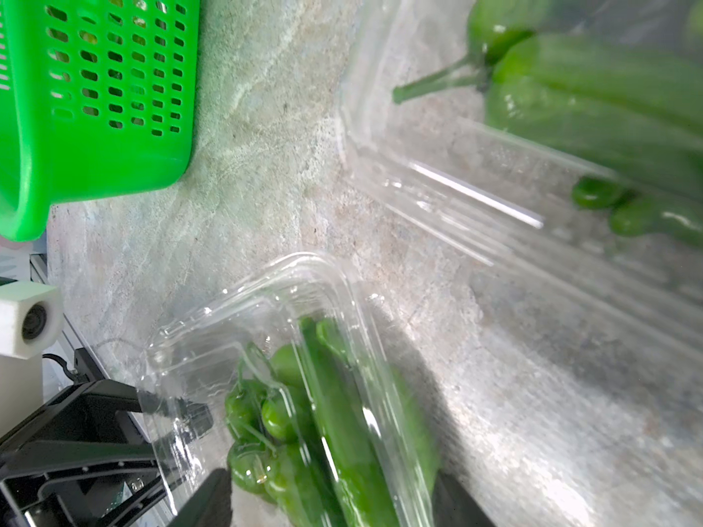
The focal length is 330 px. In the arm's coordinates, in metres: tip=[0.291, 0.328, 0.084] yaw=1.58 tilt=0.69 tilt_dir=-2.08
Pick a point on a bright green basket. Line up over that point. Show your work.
Bright green basket: at (62, 83)
Spot straight below the gripper: (430, 396)
Offset right in the image ≈ -0.142 m
Offset up in the image ≈ 0.130 m
Image right, in the arm's axes = (cos(yaw), sin(yaw)) = (cos(1.58), sin(1.58)) = (-0.009, 1.000)
Image up, in the arm's axes = (-sin(yaw), cos(yaw)) = (-1.000, -0.009)
Move = offset right × image right + offset up × image up = -0.142 × (-0.009, 1.000) + 0.130 × (-1.000, -0.009) = (-0.129, -0.143) m
Goal = tip + move = (0.291, 0.328) + (-0.129, -0.143) = (0.162, 0.185) m
Length of the move = √((-0.129)² + (-0.143)²) = 0.193 m
Lined up before moving (within 0.02 m)? 0.193 ≥ 0.02, so no
